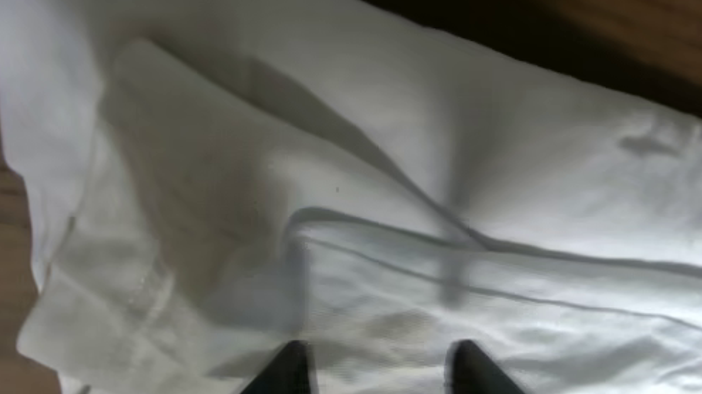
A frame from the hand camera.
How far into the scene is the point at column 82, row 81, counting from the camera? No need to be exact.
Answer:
0.08 metres.
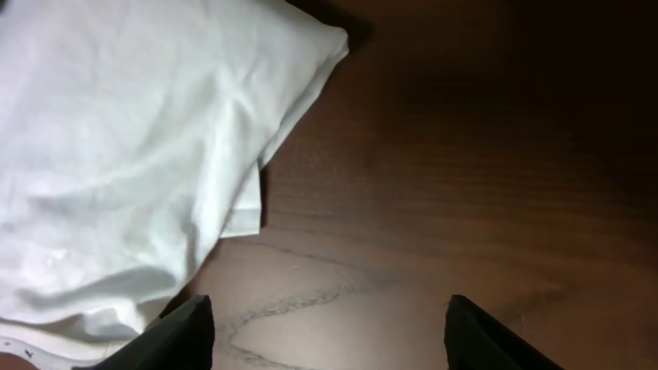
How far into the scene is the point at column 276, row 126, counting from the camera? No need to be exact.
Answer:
0.17 metres.
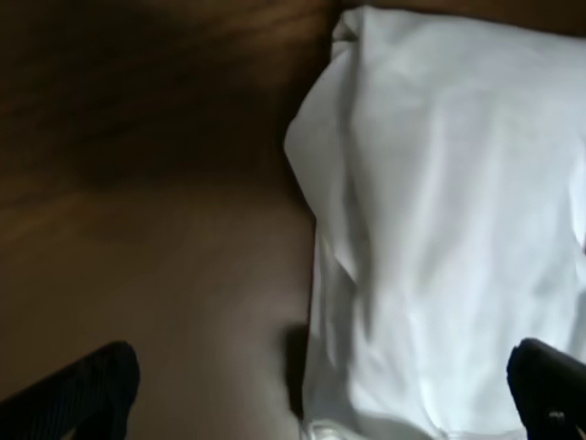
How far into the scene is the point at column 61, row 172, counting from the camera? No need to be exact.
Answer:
0.20 metres.
